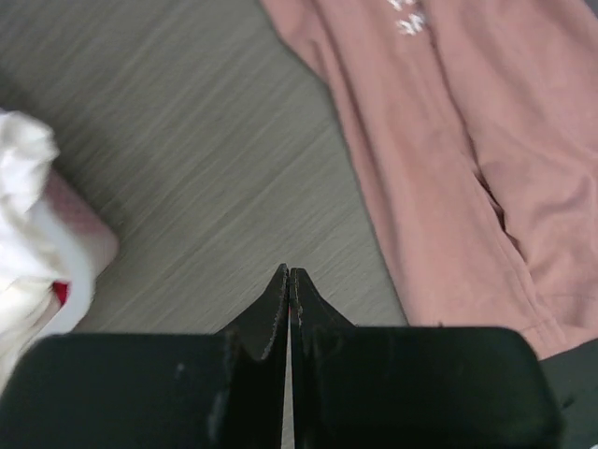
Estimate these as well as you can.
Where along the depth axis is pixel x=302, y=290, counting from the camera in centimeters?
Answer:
approx. 11.3 centimeters
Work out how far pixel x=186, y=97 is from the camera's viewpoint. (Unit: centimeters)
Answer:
approx. 30.2 centimeters
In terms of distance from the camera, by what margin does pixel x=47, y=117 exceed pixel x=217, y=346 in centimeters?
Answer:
approx. 28.1 centimeters
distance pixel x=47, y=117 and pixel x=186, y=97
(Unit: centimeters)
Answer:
approx. 12.7 centimeters
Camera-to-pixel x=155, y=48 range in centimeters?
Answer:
approx. 29.8 centimeters
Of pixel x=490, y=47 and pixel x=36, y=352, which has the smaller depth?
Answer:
pixel x=36, y=352
